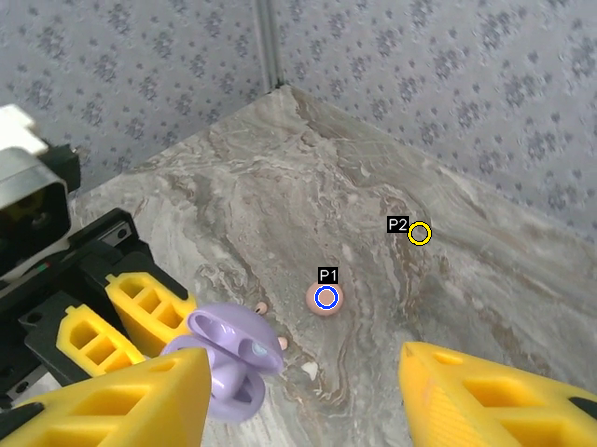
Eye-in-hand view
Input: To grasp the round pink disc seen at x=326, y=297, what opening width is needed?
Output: 4.9 cm
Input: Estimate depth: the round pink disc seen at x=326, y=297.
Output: 48.0 cm
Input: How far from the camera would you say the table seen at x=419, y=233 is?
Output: 55.9 cm
